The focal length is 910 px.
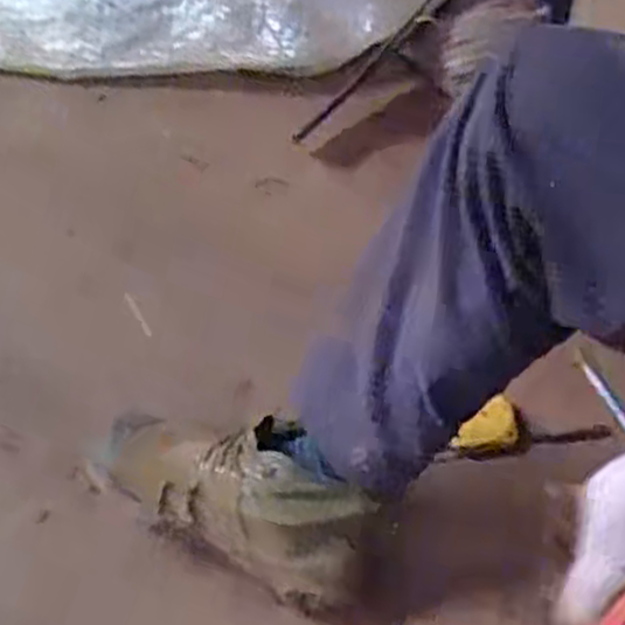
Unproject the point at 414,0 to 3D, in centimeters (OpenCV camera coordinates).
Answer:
(12.0, -36.9, 104.2)

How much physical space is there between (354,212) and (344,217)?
1.6 cm

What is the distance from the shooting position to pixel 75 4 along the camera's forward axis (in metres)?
1.12

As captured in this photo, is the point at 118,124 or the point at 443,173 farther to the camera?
the point at 118,124

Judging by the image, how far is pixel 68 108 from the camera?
108.2 centimetres

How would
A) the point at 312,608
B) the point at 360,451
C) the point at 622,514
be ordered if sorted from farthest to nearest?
the point at 312,608
the point at 360,451
the point at 622,514

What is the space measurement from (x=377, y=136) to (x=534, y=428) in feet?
1.33

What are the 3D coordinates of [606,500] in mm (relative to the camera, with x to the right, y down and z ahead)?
(128, 81, 393)

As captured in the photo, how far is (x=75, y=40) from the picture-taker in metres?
1.10

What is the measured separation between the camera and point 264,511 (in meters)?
0.71

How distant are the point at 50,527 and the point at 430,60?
64.2 centimetres

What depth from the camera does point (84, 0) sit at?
1.12 metres

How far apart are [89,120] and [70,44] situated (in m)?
0.10

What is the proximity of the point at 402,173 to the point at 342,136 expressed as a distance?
89 millimetres

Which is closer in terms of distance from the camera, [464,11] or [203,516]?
[203,516]

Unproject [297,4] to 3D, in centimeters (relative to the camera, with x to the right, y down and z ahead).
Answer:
(-1.9, -36.7, 105.7)

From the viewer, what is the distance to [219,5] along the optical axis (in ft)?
3.57

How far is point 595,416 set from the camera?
0.82m

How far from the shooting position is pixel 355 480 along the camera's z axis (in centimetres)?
68.2

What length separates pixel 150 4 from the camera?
1.10 metres

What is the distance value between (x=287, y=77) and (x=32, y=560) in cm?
57.7

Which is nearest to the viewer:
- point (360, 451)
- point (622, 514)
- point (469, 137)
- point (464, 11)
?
point (622, 514)
